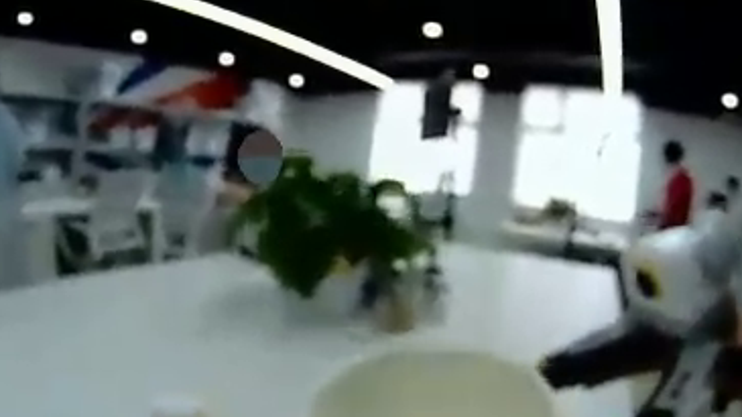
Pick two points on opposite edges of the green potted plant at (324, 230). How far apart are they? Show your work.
Physical span ≈ 27.1 cm
Edge pixels: (273, 274), (385, 179)
Span in pixels = sqrt((385 - 273)^2 + (274 - 179)^2) = 147 px
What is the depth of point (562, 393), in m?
0.587
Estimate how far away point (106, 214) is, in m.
2.211
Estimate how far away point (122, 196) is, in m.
2.326
